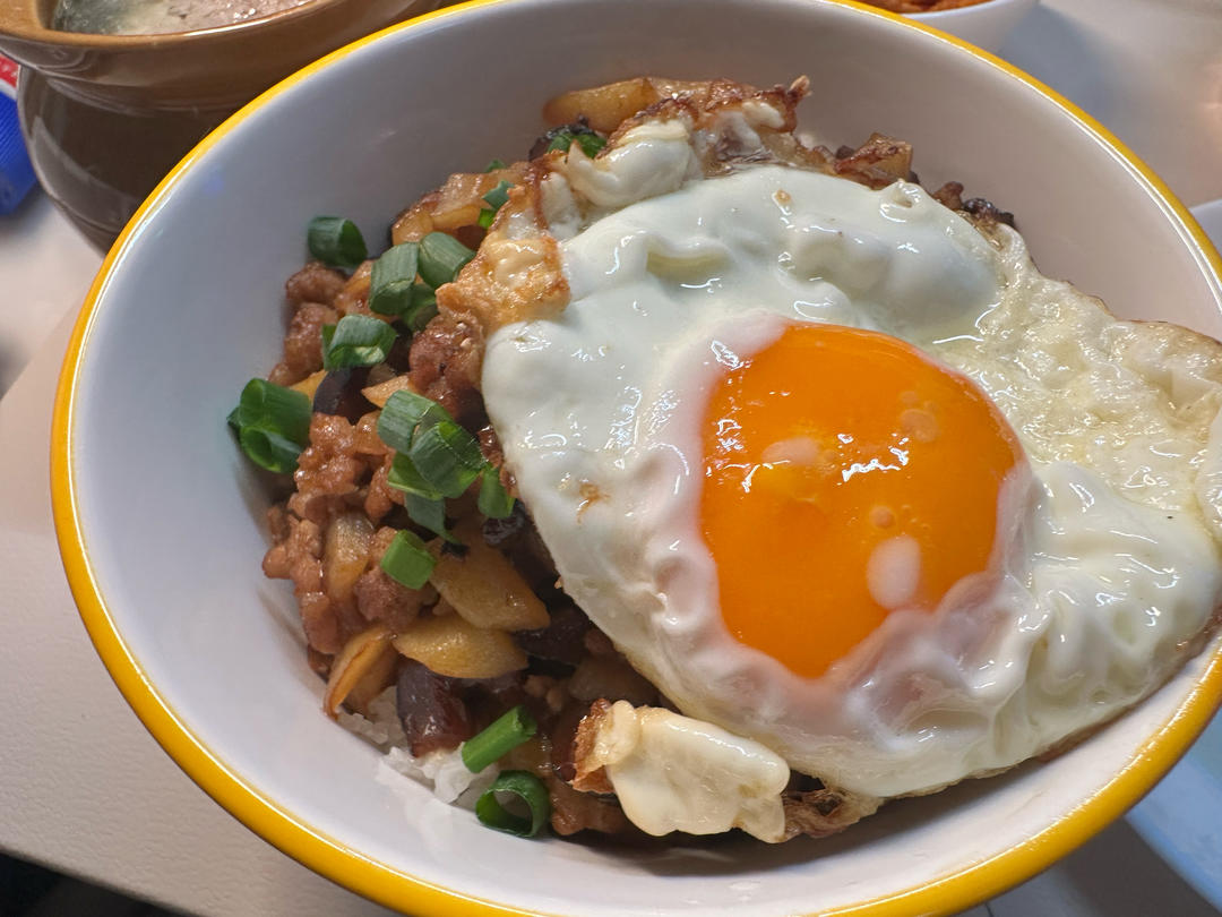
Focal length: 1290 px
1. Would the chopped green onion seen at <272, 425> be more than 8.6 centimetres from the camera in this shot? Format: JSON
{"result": true}
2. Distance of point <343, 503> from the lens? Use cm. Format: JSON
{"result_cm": 17.2}
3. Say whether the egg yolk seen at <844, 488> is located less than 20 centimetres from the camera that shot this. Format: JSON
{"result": true}
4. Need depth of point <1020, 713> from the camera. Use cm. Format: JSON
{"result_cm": 14.5}
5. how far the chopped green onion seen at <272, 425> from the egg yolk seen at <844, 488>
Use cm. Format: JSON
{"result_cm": 8.0}
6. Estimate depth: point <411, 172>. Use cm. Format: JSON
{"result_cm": 19.9}
